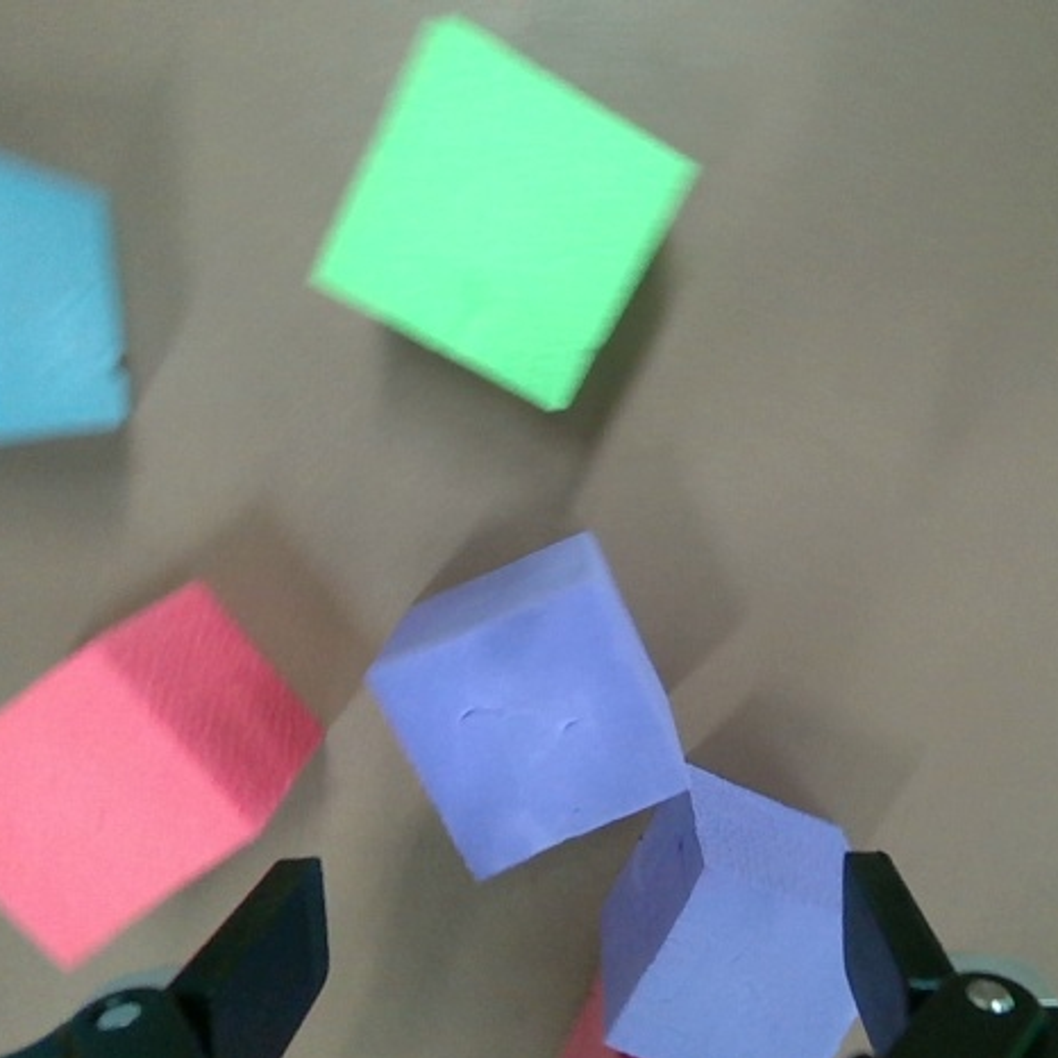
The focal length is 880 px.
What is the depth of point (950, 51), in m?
0.240
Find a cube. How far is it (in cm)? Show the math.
Location: (505, 216)
Endpoints: (372, 144), (634, 283)
Span in pixels = √((634 − 372)² + (283 − 144)²) = 297 px
Actual span ≈ 6.1 cm
Distance from the camera = focal length × actual span ÷ span in pixels = 880 × 6.1 ÷ 297 = 18.1 cm
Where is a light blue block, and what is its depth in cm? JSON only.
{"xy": [14, 266], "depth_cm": 19.7}
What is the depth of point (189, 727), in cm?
21.1
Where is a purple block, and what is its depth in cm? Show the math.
Location: (518, 693)
Endpoints: (411, 758), (646, 655)
Span in pixels = √((646 − 411)² + (758 − 655)²) = 257 px
Actual span ≈ 6.0 cm
Distance from the camera = focal length × actual span ÷ span in pixels = 880 × 6.0 ÷ 257 = 20.5 cm
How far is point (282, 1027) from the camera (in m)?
0.130
